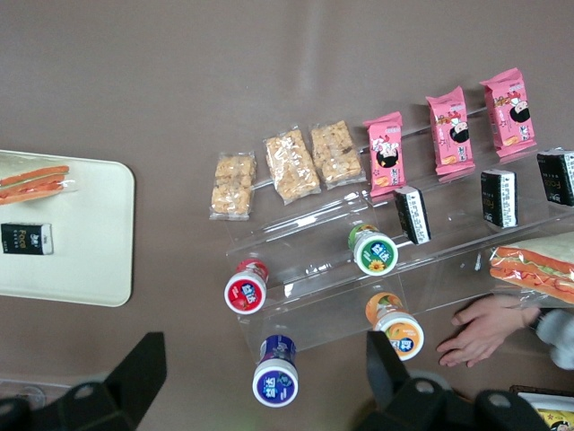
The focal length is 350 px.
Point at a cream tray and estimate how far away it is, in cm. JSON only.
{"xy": [90, 241], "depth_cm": 62.2}
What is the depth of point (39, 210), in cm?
61.5
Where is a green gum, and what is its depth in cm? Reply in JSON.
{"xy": [374, 251], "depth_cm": 45.1}
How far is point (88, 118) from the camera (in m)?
0.589
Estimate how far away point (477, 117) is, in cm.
57.6
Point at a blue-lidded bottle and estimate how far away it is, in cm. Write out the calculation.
Location: (275, 380)
Endpoints: (275, 335), (275, 408)
Apparent size = 408 - 335 = 73 px
Real size ≈ 9.3 cm
Depth = focal length · real size / apparent size = 350 · 9.3 / 73 = 44.6 cm
